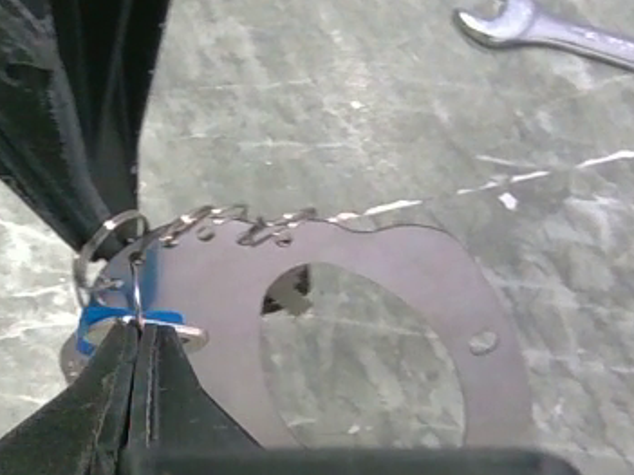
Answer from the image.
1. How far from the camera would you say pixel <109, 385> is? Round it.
11 centimeters
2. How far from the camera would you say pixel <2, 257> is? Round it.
31 centimeters
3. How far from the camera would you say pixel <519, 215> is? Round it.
35 centimeters
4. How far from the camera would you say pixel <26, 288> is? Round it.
30 centimeters
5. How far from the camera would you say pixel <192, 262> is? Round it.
19 centimeters
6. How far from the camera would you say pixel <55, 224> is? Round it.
17 centimeters
